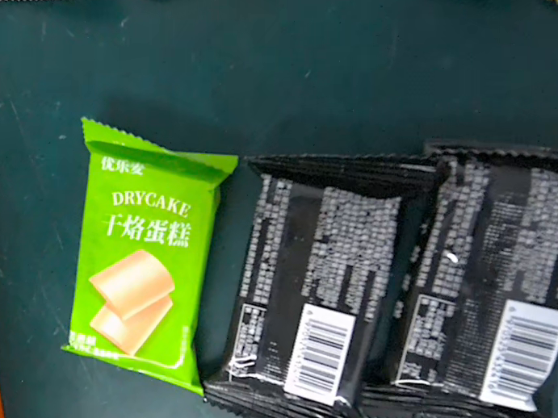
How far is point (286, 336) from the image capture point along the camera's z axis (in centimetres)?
16.9

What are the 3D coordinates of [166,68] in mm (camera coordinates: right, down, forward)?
(-40, -45, 193)

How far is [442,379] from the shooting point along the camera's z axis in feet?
0.543

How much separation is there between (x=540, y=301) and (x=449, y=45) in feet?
0.243

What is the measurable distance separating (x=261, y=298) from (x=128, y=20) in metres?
0.103

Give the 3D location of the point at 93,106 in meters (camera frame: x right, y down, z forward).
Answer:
(-0.068, -0.035, 0.194)

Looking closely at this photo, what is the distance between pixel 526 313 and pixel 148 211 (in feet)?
0.356

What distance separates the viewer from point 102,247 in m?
0.175

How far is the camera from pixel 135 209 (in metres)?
0.176

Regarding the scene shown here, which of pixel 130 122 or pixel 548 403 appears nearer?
pixel 548 403

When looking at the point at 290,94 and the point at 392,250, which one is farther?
the point at 290,94

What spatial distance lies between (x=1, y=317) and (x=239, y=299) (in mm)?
97

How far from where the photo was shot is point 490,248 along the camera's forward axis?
0.166m

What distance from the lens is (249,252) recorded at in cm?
17.2

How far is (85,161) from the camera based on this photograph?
19.3 centimetres

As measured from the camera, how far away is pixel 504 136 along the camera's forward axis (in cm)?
18.6

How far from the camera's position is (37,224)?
7.59 inches

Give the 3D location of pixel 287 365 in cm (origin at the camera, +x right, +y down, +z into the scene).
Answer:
(0.2, 4.5, 16.9)

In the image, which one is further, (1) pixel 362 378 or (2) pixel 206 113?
(2) pixel 206 113

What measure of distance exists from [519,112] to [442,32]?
0.031m

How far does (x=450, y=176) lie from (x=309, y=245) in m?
0.041
